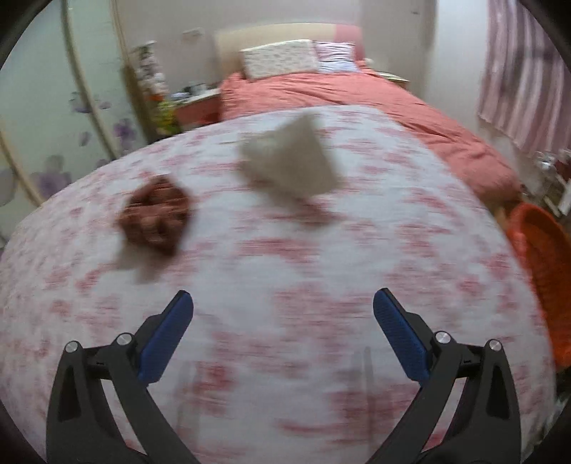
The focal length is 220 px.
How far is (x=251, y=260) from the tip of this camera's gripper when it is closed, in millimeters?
40

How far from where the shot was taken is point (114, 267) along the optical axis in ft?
0.536

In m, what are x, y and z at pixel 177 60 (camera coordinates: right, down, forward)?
(-1.008, -1.619, 1.395)

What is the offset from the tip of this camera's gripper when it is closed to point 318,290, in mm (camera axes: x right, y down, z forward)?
(23, 3, 9)

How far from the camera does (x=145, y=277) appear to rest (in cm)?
15.5

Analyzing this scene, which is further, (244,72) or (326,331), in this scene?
(244,72)

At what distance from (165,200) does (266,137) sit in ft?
0.367

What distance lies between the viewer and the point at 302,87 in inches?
49.54

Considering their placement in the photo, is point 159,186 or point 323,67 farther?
point 323,67

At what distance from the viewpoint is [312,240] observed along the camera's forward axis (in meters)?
0.165

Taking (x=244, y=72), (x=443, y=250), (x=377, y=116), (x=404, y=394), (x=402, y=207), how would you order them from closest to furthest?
1. (x=404, y=394)
2. (x=443, y=250)
3. (x=402, y=207)
4. (x=377, y=116)
5. (x=244, y=72)

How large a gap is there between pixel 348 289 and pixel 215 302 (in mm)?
90

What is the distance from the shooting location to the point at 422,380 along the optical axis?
0.052 metres

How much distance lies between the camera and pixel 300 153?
0.561ft

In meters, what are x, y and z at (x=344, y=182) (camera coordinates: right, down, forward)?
(0.059, -0.049, 0.206)

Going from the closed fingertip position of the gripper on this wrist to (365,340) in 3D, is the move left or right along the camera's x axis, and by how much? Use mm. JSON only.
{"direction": "right", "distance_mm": 49}

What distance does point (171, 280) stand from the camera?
15.2 cm

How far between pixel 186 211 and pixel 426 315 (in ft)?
0.671

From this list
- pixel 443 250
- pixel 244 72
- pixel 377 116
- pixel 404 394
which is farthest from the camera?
pixel 244 72

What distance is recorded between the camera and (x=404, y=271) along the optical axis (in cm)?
14.1

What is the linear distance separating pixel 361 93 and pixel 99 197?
1.520 m

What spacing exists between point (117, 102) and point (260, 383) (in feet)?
6.790

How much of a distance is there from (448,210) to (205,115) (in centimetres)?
195.9

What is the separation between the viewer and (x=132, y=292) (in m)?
0.146

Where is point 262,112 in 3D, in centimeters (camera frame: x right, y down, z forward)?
(-11.4, -61.3, 99.5)

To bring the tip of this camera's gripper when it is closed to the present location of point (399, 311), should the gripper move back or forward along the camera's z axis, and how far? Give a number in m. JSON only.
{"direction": "back", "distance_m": 0.048}

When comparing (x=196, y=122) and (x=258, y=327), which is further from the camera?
(x=196, y=122)
